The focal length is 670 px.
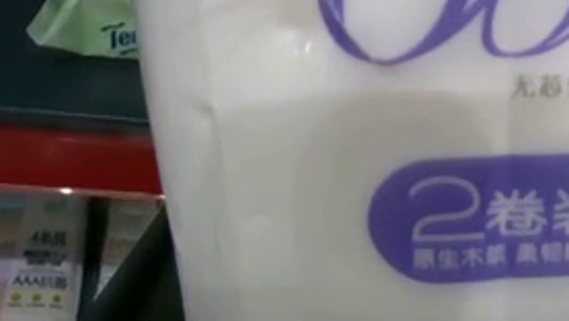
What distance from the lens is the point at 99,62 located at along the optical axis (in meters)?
0.41

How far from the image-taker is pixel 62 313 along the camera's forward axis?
731 mm

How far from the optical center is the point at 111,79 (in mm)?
401

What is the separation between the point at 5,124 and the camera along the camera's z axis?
1.262 ft

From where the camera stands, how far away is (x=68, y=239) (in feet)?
2.54

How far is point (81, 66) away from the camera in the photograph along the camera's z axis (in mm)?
403

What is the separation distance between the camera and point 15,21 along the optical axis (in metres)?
0.42
